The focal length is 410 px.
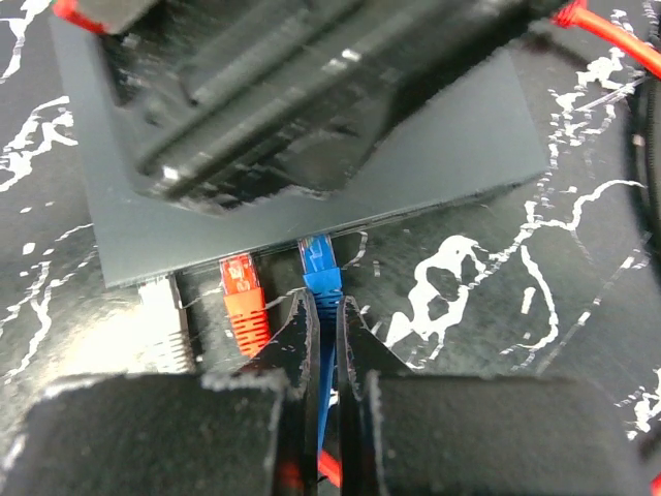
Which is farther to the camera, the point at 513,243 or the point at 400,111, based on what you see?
the point at 513,243

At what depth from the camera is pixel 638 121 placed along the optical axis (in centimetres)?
17.7

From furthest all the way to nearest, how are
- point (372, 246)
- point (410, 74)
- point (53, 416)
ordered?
point (372, 246) → point (410, 74) → point (53, 416)

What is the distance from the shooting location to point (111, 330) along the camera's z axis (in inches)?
5.96

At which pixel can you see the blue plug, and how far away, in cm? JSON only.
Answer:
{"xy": [317, 267], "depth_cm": 14.2}

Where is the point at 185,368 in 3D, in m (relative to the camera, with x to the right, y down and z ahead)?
(-0.055, 0.043, 0.149)

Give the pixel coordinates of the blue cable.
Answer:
(325,393)

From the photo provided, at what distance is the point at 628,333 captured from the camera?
164mm

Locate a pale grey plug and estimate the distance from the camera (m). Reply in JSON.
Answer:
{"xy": [166, 326], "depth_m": 0.150}

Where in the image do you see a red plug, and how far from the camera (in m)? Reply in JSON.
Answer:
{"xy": [243, 300], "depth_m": 0.144}

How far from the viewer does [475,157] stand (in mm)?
143

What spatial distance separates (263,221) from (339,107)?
87 millimetres

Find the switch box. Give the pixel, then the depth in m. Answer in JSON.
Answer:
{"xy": [444, 145], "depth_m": 0.143}

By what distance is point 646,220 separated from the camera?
0.171 meters

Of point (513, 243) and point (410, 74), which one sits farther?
point (513, 243)

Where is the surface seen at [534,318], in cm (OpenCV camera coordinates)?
(8.1, 2.7, 16.2)

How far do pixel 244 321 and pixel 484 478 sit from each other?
12.4cm

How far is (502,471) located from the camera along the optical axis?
29mm

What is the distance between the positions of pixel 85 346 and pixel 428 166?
14.2 cm

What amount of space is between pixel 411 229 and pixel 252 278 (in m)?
0.066

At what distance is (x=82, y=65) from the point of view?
13.8 cm

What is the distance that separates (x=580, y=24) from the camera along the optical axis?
0.561ft
